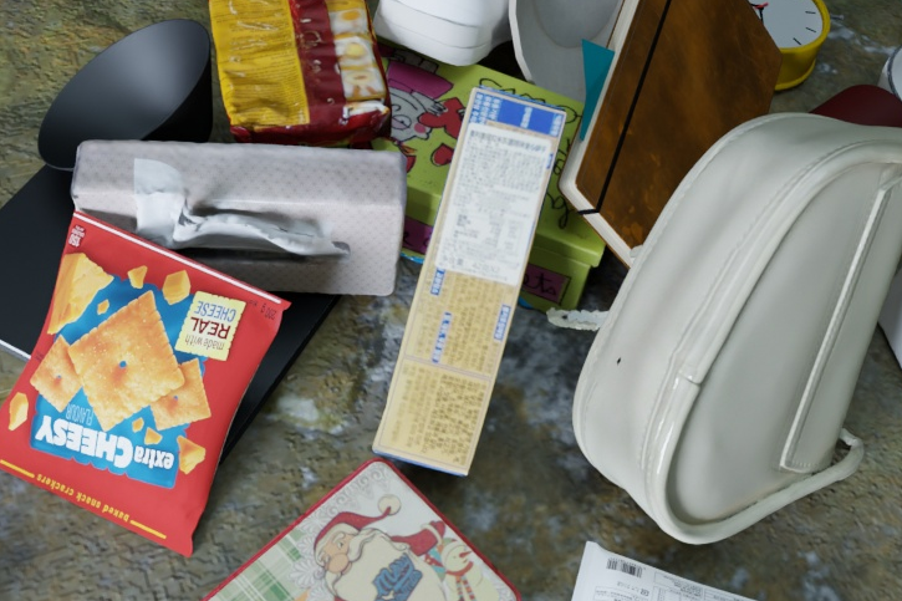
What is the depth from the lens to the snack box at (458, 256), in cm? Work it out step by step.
Edges: (519, 96), (416, 464)
Real span across the view ≈ 21.2 cm
Span in pixels = sqrt((519 - 416)^2 + (464 - 96)^2) = 382 px
Focal length ≈ 1140 px
Depth = focal length * real span / span in pixels = 1140 * 21.2 / 382 = 63.3 cm
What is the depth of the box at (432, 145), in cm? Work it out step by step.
Edges: (379, 44), (576, 307)
Real span across the view ≈ 21.0 cm
Span in pixels = sqrt((576 - 379)^2 + (307 - 44)^2) = 329 px
Depth = focal length * real span / span in pixels = 1140 * 21.0 / 329 = 72.8 cm
